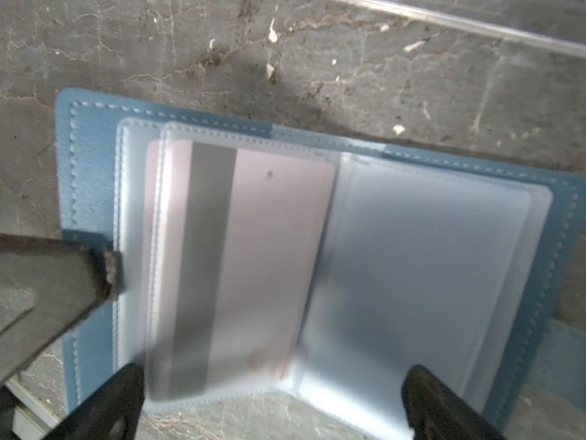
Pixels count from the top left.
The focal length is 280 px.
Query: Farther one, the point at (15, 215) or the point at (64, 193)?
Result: The point at (15, 215).
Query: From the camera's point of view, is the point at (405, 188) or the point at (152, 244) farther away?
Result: The point at (405, 188).
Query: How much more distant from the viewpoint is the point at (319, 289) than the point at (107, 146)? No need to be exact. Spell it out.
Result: Three centimetres.
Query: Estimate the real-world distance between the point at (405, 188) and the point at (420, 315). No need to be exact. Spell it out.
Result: Four centimetres.
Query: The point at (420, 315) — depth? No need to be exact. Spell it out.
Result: Ten centimetres.
